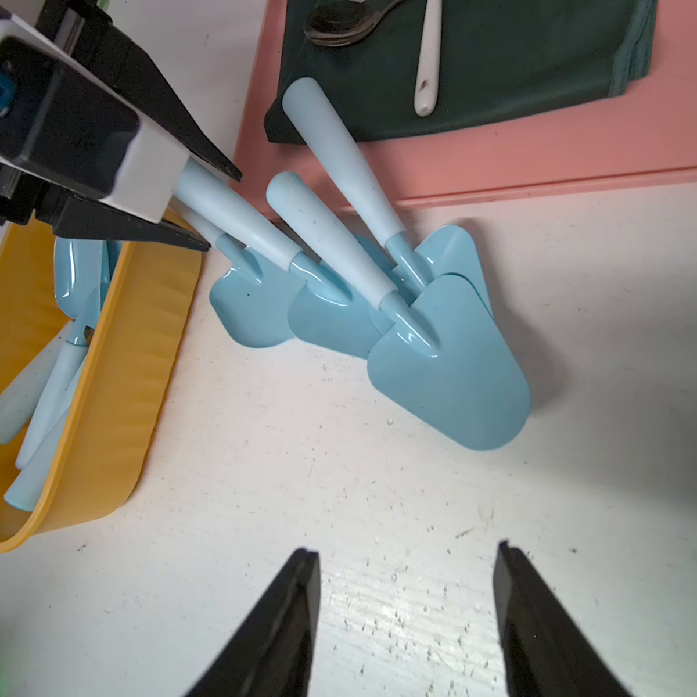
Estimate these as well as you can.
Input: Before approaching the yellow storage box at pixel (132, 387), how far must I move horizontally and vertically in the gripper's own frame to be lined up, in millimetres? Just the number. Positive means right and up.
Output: -188, -56
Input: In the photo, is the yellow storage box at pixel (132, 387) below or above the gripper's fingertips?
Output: above
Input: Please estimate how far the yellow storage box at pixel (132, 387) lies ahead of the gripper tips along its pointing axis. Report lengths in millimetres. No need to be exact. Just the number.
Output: 163
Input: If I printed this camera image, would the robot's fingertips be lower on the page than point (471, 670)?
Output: no
